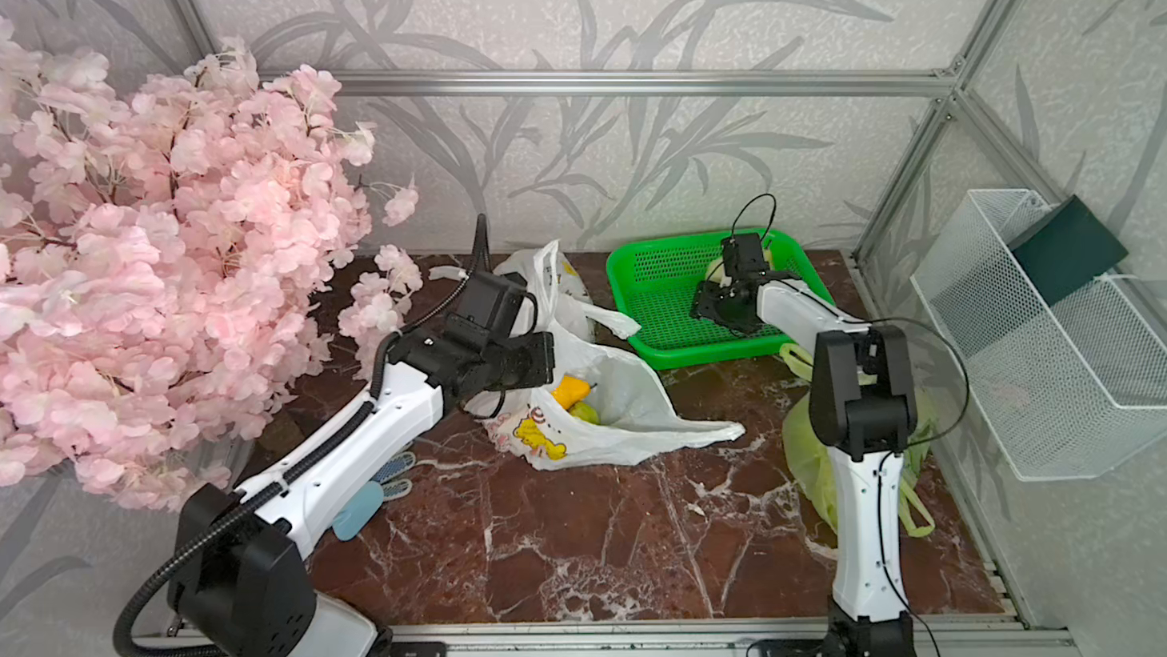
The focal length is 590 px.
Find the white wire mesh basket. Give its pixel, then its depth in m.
(1081, 396), 0.621 m
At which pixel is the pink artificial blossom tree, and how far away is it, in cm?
(117, 280), 42.7 cm
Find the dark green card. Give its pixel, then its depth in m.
(1061, 254), 0.744 m
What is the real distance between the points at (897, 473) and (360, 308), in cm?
61.7
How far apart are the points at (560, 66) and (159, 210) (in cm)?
67.8
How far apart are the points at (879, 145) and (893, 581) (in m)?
0.78
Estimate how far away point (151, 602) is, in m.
0.39
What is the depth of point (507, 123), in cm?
104.3
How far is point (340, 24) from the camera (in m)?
0.91
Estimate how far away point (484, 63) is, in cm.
95.6
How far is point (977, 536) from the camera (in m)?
0.89
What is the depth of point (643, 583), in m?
0.82
